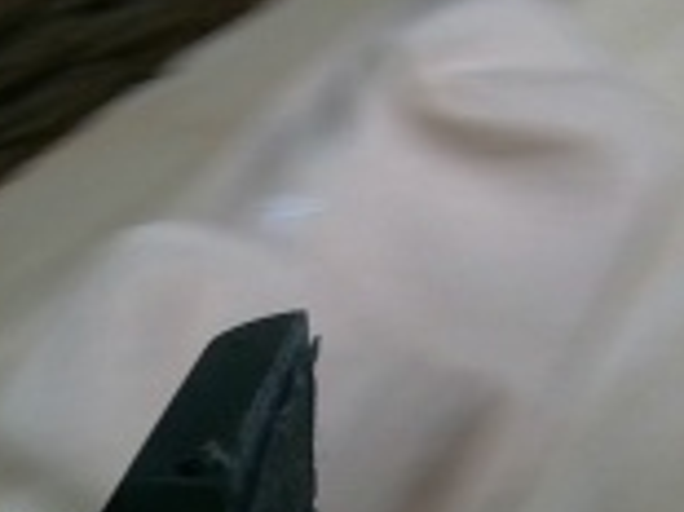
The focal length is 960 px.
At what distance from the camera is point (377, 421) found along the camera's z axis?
160 mm

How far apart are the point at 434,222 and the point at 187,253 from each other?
47 mm

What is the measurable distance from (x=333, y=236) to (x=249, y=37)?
5.8 centimetres

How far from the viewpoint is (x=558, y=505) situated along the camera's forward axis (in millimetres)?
147

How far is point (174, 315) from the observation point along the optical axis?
156 millimetres

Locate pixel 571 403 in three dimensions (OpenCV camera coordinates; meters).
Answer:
(0.039, 0.025, 0.157)

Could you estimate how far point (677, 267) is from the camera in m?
0.168

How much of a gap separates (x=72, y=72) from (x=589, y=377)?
4.52 inches

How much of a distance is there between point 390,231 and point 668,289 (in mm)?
52

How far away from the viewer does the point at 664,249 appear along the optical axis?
0.170 meters

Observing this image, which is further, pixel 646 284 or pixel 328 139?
pixel 328 139

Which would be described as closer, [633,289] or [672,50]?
[633,289]

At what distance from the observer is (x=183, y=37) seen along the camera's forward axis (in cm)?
20.7

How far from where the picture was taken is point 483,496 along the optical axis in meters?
0.150

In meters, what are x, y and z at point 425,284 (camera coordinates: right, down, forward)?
(0.016, 0.005, 0.173)

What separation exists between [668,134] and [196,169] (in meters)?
0.093

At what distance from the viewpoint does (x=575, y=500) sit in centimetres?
14.7

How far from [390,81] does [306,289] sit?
0.042m

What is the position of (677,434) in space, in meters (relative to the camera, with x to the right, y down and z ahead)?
(0.055, 0.029, 0.150)

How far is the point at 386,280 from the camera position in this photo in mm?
174
